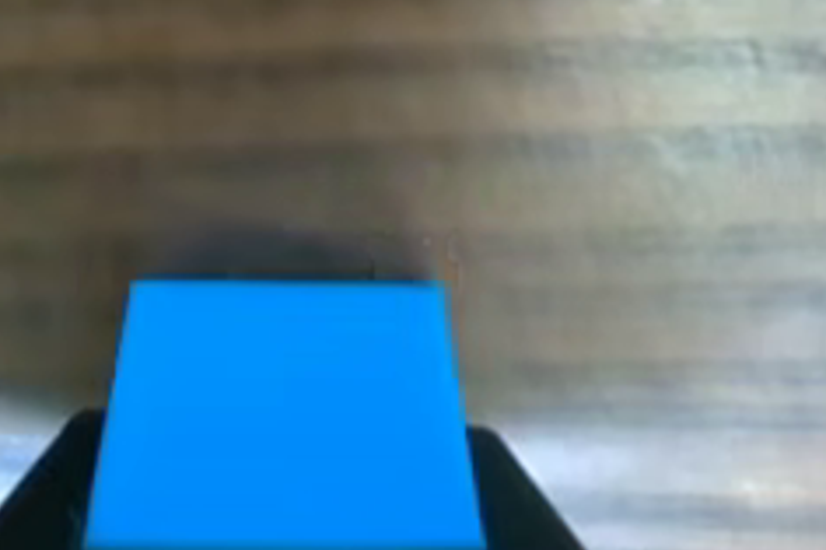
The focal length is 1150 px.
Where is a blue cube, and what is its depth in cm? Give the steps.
Location: (288, 537)
Endpoints: (92, 511), (477, 511)
Apparent size = 477 - 92 = 385 px
Actual size ≈ 2.6 cm
Depth = focal length · actual size / apparent size = 1150 · 2.6 / 385 = 7.8 cm
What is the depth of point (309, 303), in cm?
9.4
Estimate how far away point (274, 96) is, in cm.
9.0
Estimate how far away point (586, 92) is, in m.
0.09
